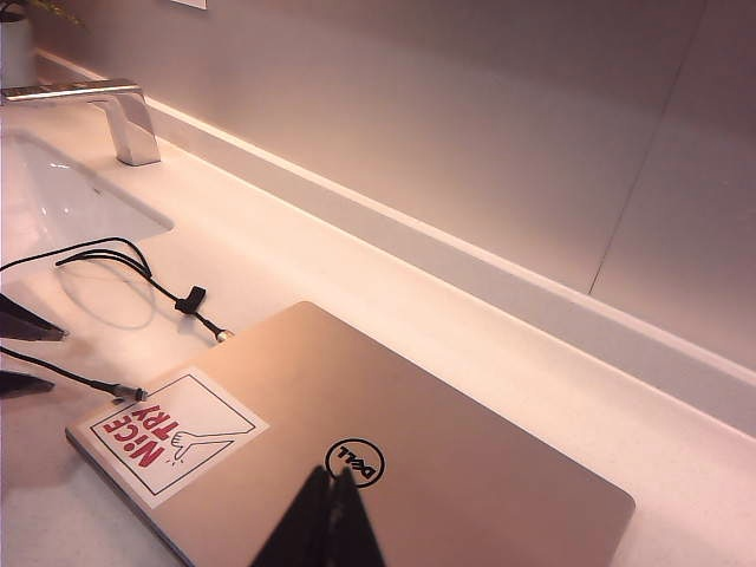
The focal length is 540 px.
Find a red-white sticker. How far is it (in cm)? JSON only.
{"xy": [163, 440], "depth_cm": 36.0}
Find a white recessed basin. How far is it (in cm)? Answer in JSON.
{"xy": [59, 206], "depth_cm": 66.6}
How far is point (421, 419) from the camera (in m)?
0.406
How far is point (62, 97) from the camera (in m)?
0.679
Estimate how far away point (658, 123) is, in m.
0.438
